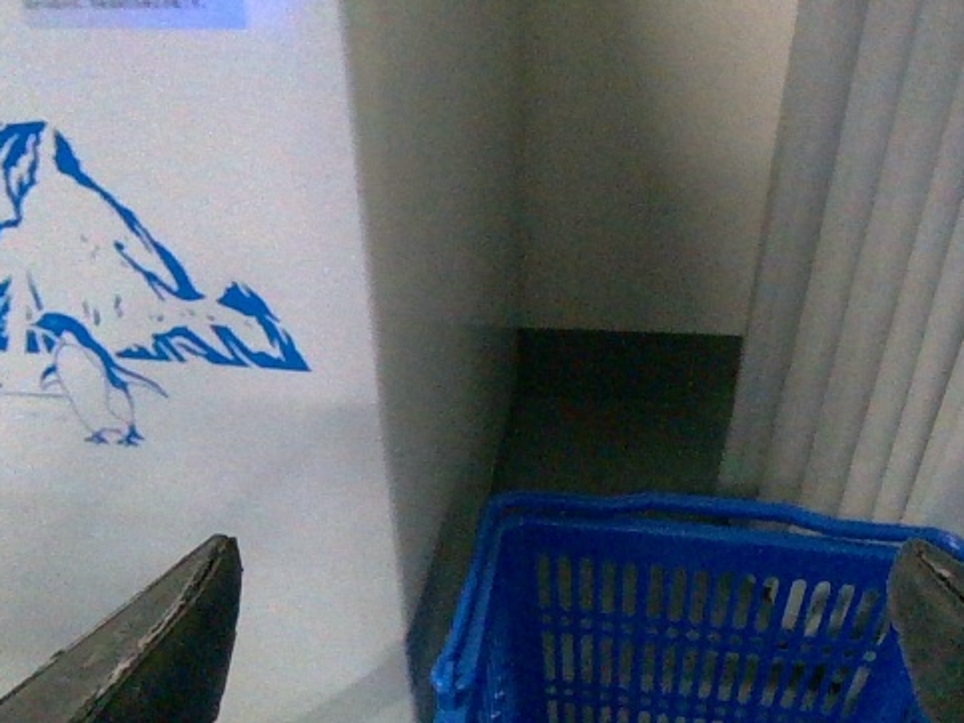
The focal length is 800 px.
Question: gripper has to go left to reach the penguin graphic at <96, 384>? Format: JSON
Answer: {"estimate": true}

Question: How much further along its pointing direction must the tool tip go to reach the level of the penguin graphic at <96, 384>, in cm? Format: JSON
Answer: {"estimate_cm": 28}

